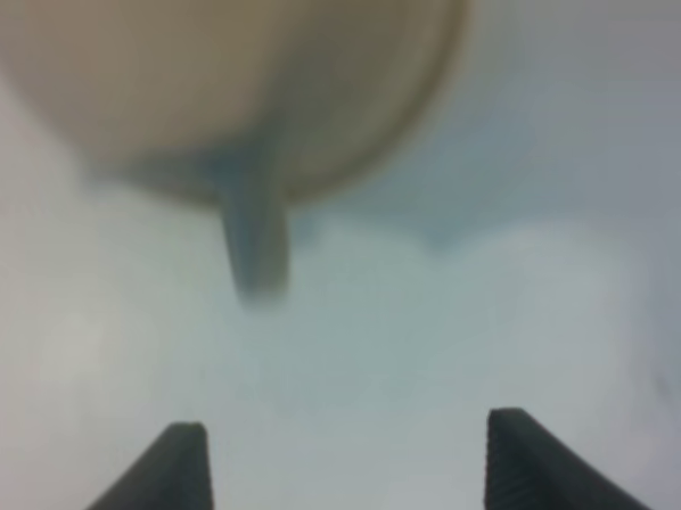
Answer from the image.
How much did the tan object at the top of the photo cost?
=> Can't tell from the photo
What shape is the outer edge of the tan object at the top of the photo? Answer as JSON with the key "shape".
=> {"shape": "curved"}
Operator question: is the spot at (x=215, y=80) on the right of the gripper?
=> no
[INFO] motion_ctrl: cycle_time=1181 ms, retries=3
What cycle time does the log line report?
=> 1181 ms
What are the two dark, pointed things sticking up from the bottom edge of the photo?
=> Gripper fingers
